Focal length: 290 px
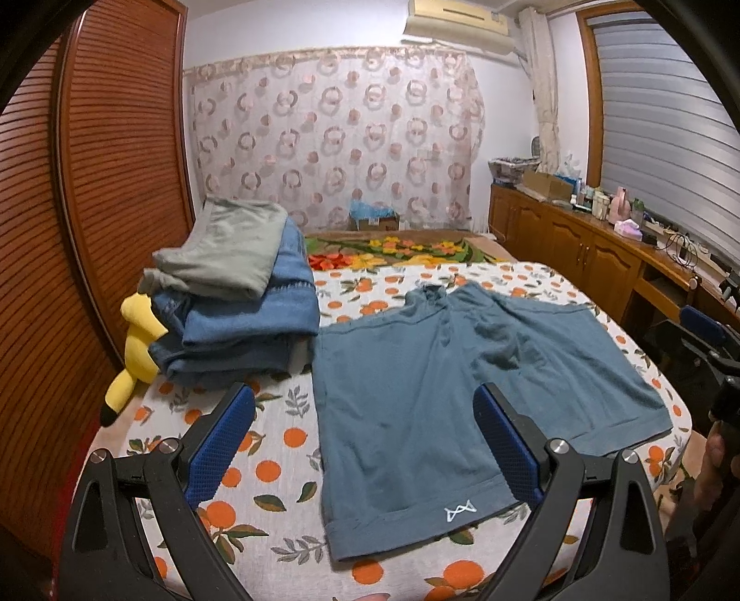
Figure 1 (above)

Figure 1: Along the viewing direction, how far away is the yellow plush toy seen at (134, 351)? 50.4 centimeters
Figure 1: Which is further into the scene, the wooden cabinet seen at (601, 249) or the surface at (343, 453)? the wooden cabinet seen at (601, 249)
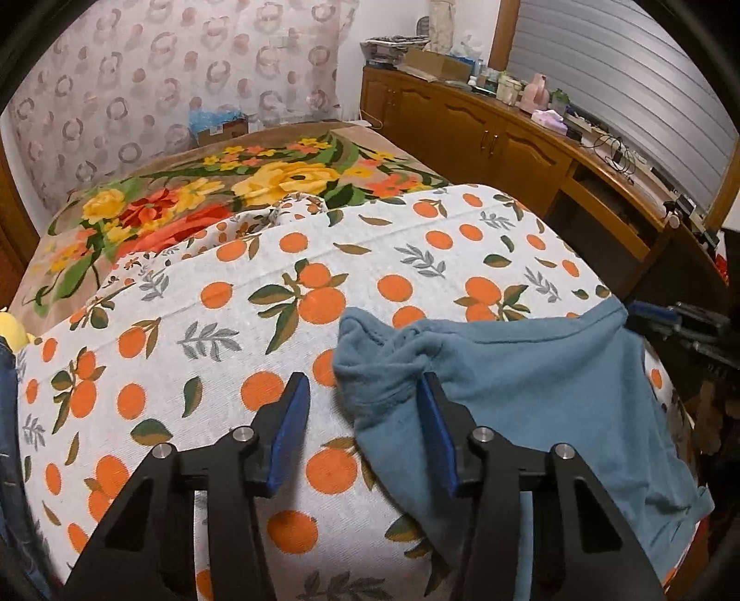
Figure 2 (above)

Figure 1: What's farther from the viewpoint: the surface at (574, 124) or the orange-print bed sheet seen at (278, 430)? the surface at (574, 124)
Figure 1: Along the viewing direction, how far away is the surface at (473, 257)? 124.8 centimeters
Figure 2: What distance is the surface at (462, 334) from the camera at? 14.2 centimeters
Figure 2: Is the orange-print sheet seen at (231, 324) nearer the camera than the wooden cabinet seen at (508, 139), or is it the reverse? the orange-print sheet
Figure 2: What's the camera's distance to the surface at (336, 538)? 8.9 centimeters
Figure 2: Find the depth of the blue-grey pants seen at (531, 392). 12.3 centimeters
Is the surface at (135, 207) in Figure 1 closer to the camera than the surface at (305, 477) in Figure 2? no
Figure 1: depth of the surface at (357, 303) 41.8 centimeters
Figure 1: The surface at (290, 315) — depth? 28.4 centimeters
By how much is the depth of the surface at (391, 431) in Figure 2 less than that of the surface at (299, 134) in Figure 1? 161.9 centimeters
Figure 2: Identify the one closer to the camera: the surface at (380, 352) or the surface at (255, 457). the surface at (255, 457)
